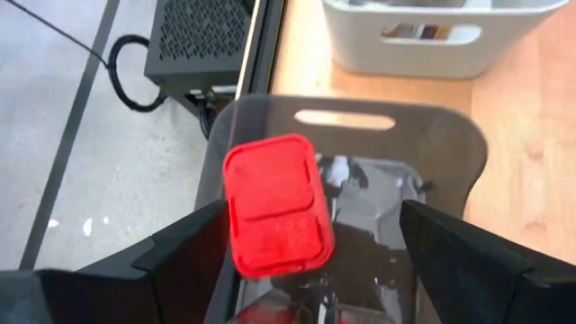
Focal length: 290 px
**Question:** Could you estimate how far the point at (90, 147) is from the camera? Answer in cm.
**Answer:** roughly 126.2 centimeters

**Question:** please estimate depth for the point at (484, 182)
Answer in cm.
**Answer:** roughly 20.8 centimeters

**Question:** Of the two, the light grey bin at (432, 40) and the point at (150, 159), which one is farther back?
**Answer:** the point at (150, 159)

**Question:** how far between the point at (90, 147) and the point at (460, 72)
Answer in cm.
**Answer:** roughly 144.7 centimeters

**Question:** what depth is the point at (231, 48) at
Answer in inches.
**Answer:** roughly 23.4 inches

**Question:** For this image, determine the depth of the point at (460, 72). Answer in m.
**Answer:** roughly 0.217 meters

